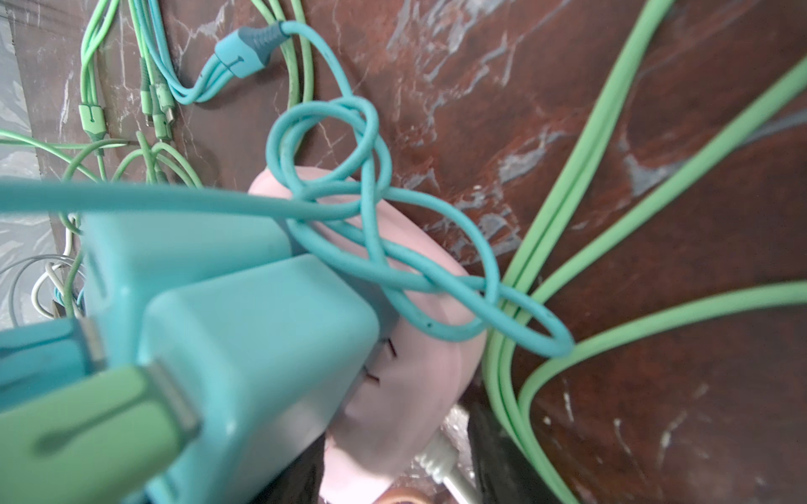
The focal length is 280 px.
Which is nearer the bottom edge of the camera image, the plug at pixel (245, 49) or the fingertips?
The fingertips are closer to the bottom edge than the plug at pixel (245, 49).
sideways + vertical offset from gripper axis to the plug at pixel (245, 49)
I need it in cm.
The gripper should go 6.0 centimetres to the left and 10.6 centimetres up.
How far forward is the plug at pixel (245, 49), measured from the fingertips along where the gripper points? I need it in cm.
About 8.2 centimetres, forward only.
